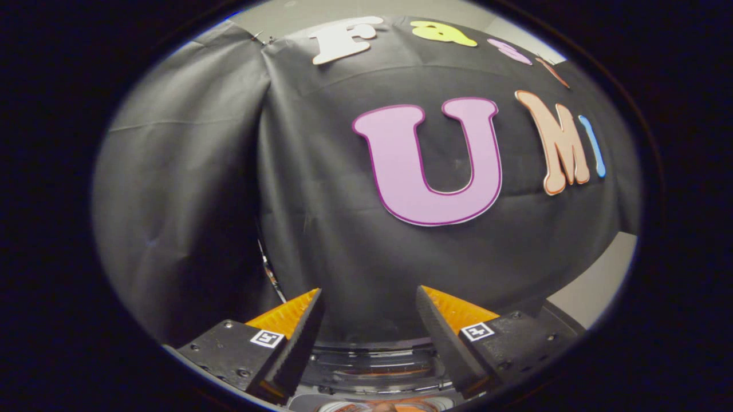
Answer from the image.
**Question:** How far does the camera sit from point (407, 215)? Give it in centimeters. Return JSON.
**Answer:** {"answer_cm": 37.4}

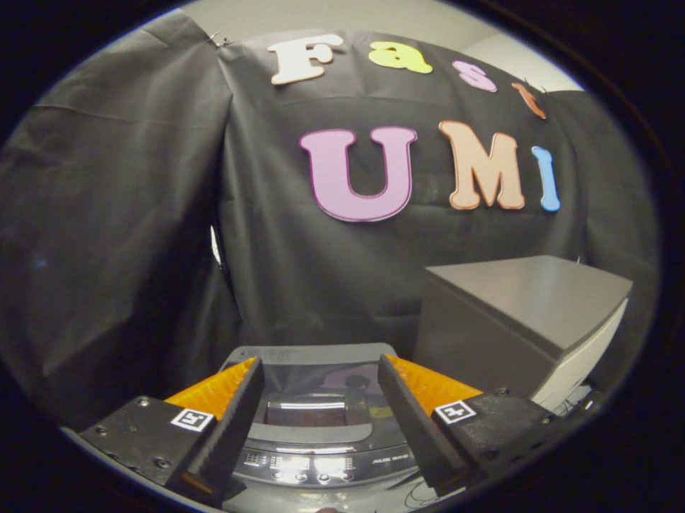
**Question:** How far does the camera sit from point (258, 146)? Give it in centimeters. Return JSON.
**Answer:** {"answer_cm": 56.5}

